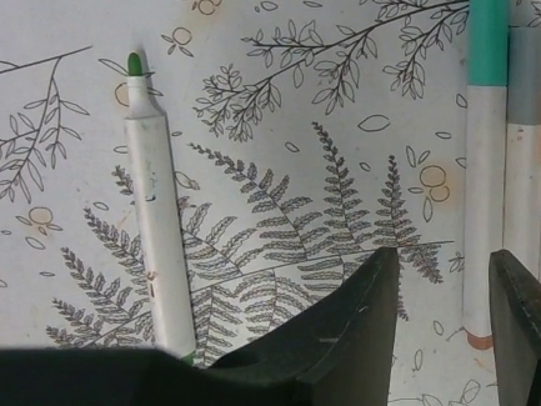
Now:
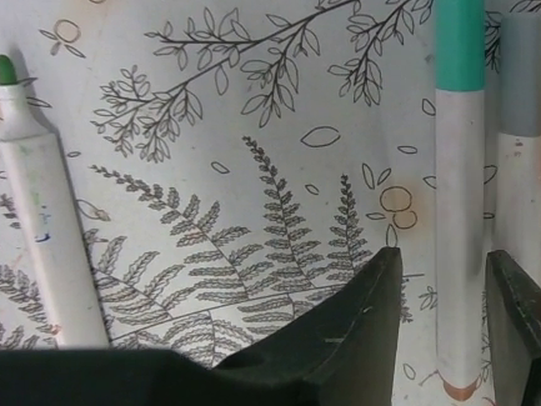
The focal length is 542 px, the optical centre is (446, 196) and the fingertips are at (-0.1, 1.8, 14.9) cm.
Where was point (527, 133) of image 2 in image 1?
[529, 121]
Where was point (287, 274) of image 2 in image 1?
[341, 238]
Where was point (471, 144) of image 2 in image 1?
[495, 131]
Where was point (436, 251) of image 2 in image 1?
[464, 221]
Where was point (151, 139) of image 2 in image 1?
[239, 122]
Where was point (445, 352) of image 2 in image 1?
[470, 307]
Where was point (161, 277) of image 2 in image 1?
[236, 239]
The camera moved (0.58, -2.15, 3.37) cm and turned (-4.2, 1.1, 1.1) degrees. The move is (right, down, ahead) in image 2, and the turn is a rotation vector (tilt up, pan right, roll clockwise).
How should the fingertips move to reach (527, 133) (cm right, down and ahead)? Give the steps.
Same point in image 1: (529, 121)
Lens distortion: small
Without the rotation = (529, 121) rotated by (4.2, -1.1, -1.1) degrees = (518, 79)
Parallax in y = 79 - 133 = -54 px
Pixels from centre = 79 - 196 = -117 px
Depth = (focal length · move down - pixels from centre · move ahead) / parallax = (542 · (-2.15) - (-117) · 3.37) / (-54) = (-1165.3 - (-394.29)) / (-54) = -771.01 / (-54) = 14.3 cm
Right of the camera = (x - centre x) · depth / focal length = (527 - 446) · 14.3 / 542 = 2.1 cm
Down from the camera = (y - centre y) · depth / focal length = (133 - 196) · 14.3 / 542 = -1.7 cm
Offset = (right, down, depth) - fingertips = (2.1, -1.7, 14.3) - (-0.1, 1.8, 14.9) = (2.2, -3.5, -0.6) cm
Between the fingers? no
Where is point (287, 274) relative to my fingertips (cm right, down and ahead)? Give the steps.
Same point in image 1: (341, 238)
Lens distortion: small
Without the rotation = (341, 238) rotated by (4.2, -1.1, -1.1) degrees = (331, 200)
Parallax in y = 200 - 274 = -74 px
Pixels from centre = 200 - 196 = 4 px
Depth = (focal length · move down - pixels from centre · move ahead) / parallax = (542 · (-2.15) - 4 · 3.37) / (-74) = (-1165.3 - 13.48) / (-74) = -1178.78 / (-74) = 15.9 cm
Right of the camera = (x - centre x) · depth / focal length = (287 - 446) · 15.9 / 542 = -4.7 cm
Down from the camera = (y - centre y) · depth / focal length = (274 - 196) · 15.9 / 542 = 2.3 cm
Offset = (right, down, depth) - fingertips = (-4.7, 2.3, 15.9) - (-0.1, 1.8, 14.9) = (-4.6, 0.5, 1.0) cm
Between the fingers? maybe
